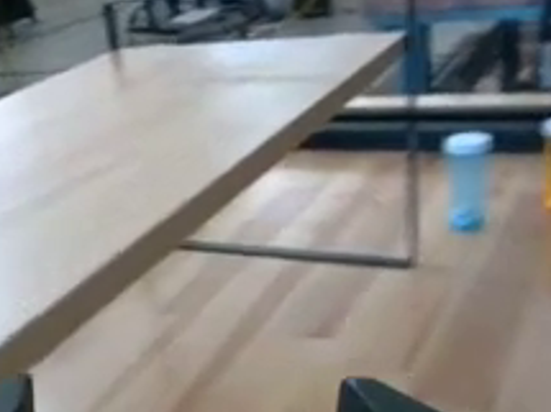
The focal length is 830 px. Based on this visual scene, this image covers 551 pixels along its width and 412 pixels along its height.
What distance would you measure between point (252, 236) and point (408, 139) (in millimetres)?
207

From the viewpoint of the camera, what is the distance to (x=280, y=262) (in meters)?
0.569

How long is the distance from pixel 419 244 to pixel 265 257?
102 millimetres

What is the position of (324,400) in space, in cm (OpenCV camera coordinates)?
(2.3, 9.6, 41.3)

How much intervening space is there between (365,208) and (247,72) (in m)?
0.234

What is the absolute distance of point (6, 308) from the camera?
20.7 cm

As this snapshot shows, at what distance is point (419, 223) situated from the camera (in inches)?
24.01

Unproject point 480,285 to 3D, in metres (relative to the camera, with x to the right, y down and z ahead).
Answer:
(0.117, 0.048, 0.513)

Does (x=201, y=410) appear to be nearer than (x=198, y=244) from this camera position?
Yes

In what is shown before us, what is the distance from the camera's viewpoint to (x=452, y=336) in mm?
461

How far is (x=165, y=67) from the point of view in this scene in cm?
46.8

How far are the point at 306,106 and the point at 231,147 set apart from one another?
57 millimetres

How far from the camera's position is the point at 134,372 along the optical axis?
449 millimetres

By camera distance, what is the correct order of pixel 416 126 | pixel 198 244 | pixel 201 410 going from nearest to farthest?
1. pixel 201 410
2. pixel 198 244
3. pixel 416 126

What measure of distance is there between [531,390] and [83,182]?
239 mm

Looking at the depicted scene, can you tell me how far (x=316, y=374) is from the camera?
434mm

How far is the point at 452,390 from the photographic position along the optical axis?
1.359 ft

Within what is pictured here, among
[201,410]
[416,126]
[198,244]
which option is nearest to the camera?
[201,410]

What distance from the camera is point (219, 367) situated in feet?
1.472

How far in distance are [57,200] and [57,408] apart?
17.9 cm

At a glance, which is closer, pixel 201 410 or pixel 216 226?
pixel 201 410

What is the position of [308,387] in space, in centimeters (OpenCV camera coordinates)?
(1.6, 9.2, 42.4)
